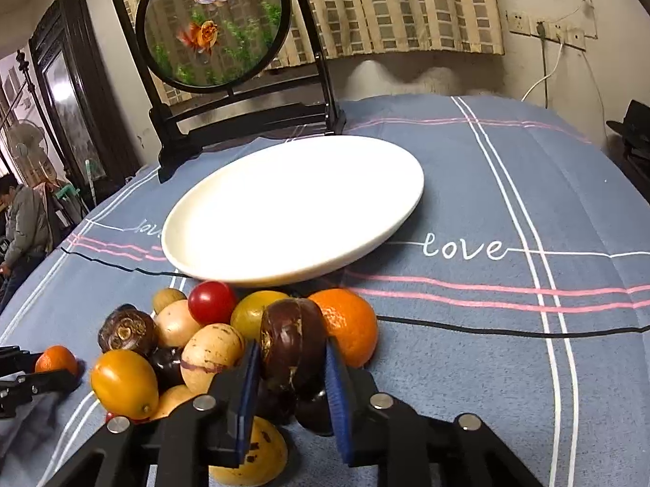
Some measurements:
The physical length of the dark brown fruit seen at column 293, row 334 comes to roughly 3.7 cm.
The dark brown fruit seen at column 293, row 334 has a width of 2.4 cm.
Of the two, the white plate and the red cherry tomato seen at column 211, row 299, the one nearest the camera is the red cherry tomato.
